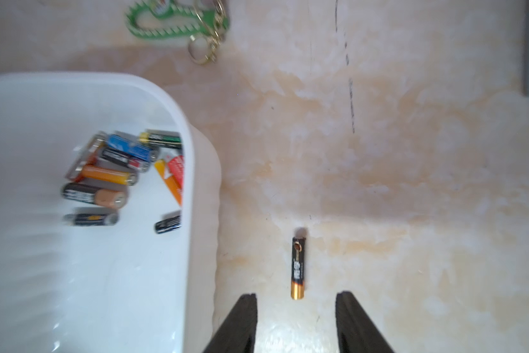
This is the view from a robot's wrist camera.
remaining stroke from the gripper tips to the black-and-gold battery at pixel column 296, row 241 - 7 centimeters
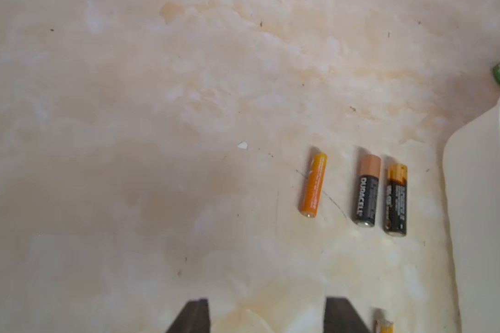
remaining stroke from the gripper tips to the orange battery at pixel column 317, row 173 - 12 centimeters
